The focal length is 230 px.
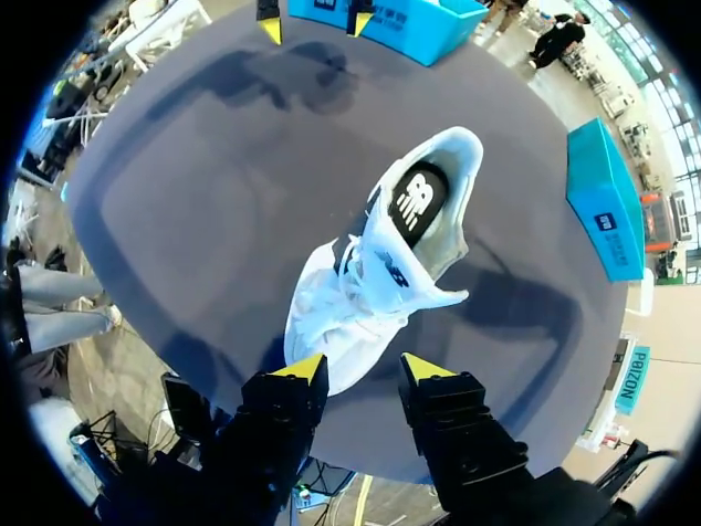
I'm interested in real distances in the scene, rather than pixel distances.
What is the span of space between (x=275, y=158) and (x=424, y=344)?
29.5 cm

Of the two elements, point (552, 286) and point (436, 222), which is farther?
point (552, 286)

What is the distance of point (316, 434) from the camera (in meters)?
0.235

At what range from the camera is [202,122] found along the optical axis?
25.0 cm

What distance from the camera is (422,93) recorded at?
0.301 meters

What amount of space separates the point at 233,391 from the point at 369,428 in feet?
0.583

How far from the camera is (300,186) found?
26.1 cm

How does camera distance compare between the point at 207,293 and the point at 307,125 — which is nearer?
the point at 207,293

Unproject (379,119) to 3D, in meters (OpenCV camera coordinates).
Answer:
(0.038, -0.203, 0.283)

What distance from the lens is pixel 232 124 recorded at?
25.5cm

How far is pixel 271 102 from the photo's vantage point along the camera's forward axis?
26.5 cm

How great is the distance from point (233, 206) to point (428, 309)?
0.267 metres

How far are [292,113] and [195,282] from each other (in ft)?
0.832

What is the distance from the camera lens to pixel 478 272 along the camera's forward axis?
0.283 m

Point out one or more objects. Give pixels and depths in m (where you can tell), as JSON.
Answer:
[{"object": "dark insole", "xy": [418, 201], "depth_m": 0.233}, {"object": "white shoe", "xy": [388, 258]}]

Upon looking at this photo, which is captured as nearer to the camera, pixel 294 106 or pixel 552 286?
pixel 294 106

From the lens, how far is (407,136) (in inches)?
11.28

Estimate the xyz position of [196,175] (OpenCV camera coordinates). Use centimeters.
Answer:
(-20.6, -11.7, 24.4)
